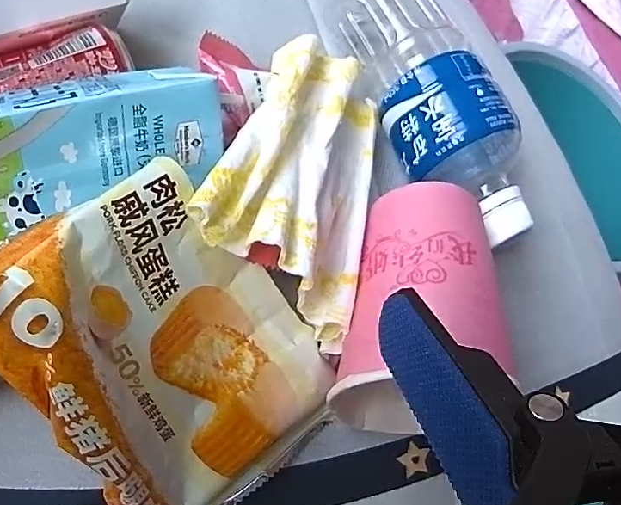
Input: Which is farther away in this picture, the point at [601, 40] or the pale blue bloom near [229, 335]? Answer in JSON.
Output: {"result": null}
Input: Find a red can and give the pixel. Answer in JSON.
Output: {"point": [21, 71]}
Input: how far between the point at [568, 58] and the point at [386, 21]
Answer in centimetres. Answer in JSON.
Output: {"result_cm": 32.7}
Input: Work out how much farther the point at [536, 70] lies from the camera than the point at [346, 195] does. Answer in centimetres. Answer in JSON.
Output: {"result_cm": 24.8}
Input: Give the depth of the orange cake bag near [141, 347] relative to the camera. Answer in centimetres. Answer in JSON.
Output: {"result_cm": 15.6}
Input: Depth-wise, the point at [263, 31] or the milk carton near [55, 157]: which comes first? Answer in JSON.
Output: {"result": "milk carton near [55, 157]"}
